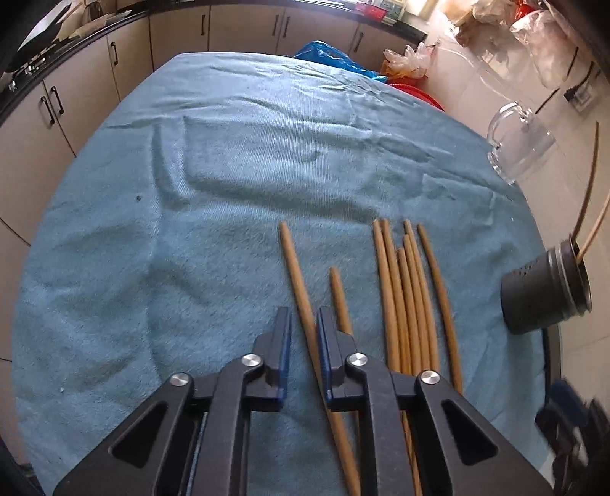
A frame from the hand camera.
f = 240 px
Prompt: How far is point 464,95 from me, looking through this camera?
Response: From the look of it, point 464,95 is 21.8 in from the camera.

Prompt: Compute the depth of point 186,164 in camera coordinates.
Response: Relative to the camera, point 186,164 sits at a depth of 6.1 in.

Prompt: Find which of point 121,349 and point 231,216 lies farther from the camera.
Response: Measured from the camera, the farther of point 121,349 and point 231,216 is point 231,216.

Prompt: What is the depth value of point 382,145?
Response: The camera depth at point 382,145 is 8.5 in.

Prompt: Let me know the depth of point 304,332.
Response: Point 304,332 appears at a camera distance of 4.9 in.

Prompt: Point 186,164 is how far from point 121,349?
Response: Point 121,349 and point 186,164 are 5.4 in apart.

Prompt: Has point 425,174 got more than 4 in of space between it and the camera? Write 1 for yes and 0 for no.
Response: 1

